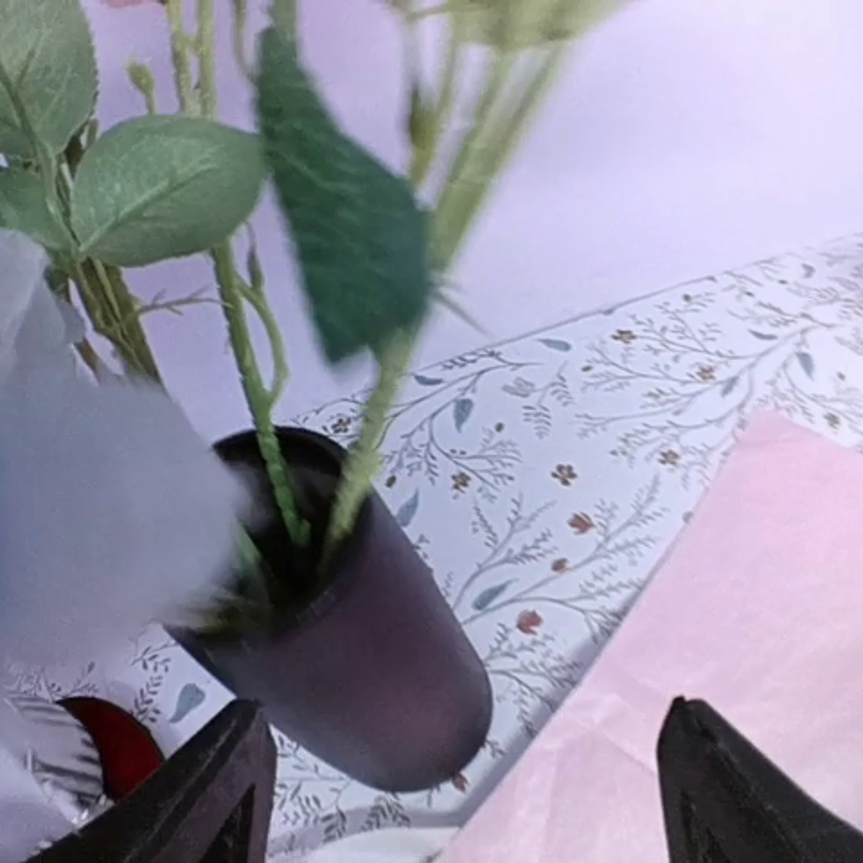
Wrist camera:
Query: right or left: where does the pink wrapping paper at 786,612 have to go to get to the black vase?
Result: left
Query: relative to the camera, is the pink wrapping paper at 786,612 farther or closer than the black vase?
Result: farther
